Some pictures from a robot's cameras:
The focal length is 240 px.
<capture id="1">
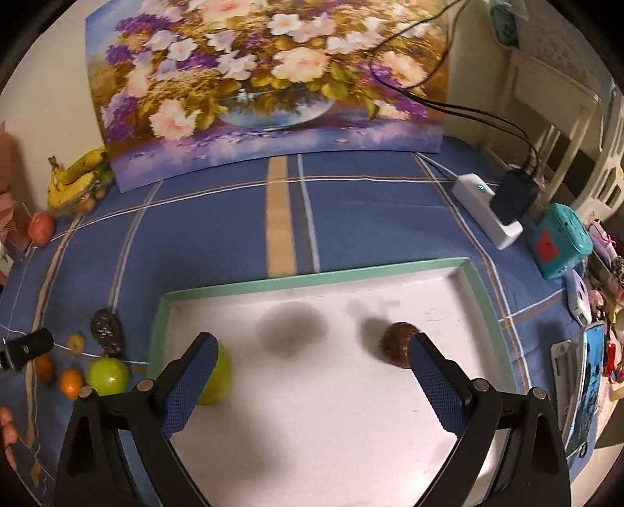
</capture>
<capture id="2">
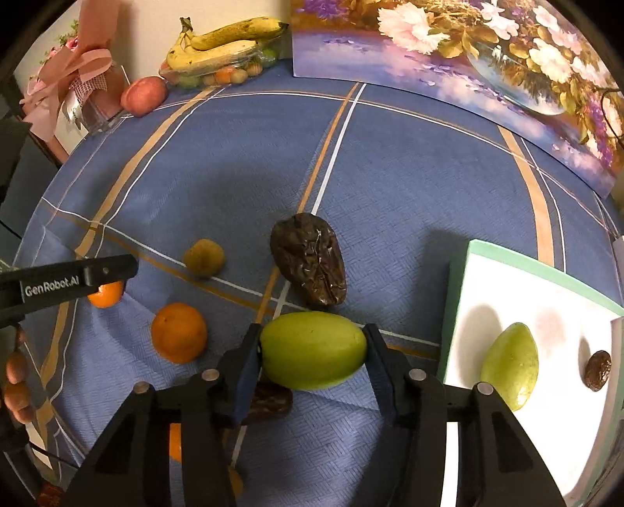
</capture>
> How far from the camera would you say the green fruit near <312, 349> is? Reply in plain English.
Close to 9.5 cm.
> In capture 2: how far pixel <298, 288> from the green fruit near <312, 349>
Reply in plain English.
approx 4.1 cm
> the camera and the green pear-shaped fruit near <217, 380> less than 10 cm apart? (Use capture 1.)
nope
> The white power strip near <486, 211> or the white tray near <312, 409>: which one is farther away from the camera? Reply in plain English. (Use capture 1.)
the white power strip
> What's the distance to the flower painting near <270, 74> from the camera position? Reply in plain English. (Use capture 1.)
25.0 cm from the camera.
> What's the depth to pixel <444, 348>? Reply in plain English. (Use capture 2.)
10.6 cm.
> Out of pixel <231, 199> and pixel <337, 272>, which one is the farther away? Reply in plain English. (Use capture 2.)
My answer is pixel <231, 199>.
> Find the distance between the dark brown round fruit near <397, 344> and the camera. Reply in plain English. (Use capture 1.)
16.3 cm or so.
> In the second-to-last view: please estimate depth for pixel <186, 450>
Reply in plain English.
13.7 cm.
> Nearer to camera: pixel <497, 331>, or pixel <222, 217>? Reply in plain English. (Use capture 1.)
Pixel <497, 331>.
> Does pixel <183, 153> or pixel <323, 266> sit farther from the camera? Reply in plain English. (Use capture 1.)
It's pixel <183, 153>.
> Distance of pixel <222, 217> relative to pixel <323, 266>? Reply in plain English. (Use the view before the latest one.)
Somewhere around 13.9 cm.
